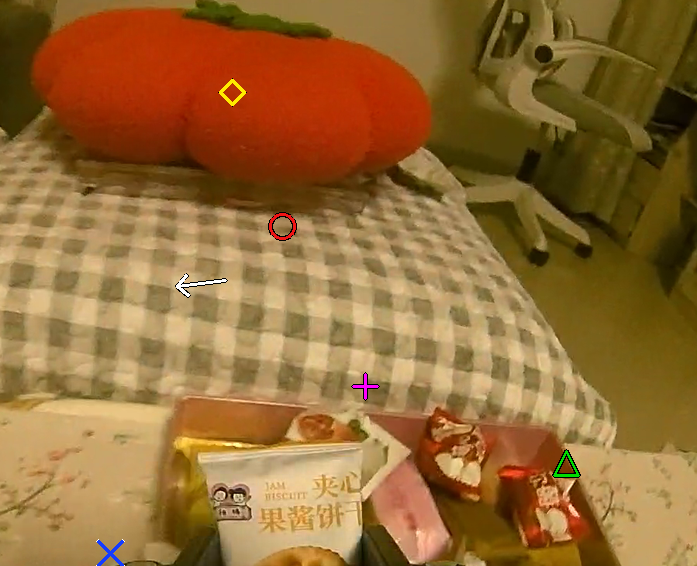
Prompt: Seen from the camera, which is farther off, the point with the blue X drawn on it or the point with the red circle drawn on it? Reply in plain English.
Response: Out of the point with the blue X drawn on it and the point with the red circle drawn on it, the one further from the camera is the point with the red circle drawn on it.

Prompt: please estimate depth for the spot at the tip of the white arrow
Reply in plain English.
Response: Measured from the camera, the spot at the tip of the white arrow is 0.362 metres away.

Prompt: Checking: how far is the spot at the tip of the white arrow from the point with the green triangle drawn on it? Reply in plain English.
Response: The vector from the spot at the tip of the white arrow to the point with the green triangle drawn on it has a length of 0.279 metres.

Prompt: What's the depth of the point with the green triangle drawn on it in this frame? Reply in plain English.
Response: The depth of the point with the green triangle drawn on it is 0.349 metres.

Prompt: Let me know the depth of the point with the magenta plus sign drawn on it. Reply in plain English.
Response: The point with the magenta plus sign drawn on it has a depth from the camera of 0.385 metres.

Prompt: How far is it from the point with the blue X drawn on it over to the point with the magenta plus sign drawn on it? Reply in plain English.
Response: The distance from the point with the blue X drawn on it to the point with the magenta plus sign drawn on it is 0.198 metres.

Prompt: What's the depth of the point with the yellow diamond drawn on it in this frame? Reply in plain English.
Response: In this image, the depth of the point with the yellow diamond drawn on it is roughly 0.401 metres.

